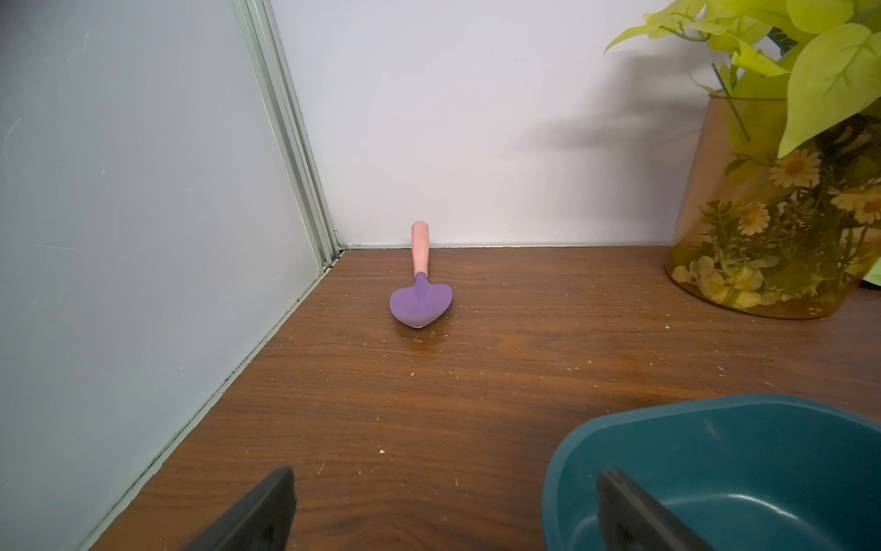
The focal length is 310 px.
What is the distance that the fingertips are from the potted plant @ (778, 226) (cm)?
Approximately 34.8 centimeters
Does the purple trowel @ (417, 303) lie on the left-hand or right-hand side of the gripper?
Left
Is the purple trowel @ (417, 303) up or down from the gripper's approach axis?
Down
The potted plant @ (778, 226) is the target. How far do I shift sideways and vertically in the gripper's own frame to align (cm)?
Right 28.6 centimeters, up 2.1 centimeters
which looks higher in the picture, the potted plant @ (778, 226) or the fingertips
The potted plant @ (778, 226)
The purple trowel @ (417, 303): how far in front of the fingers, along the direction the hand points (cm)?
Approximately 25.0 centimeters
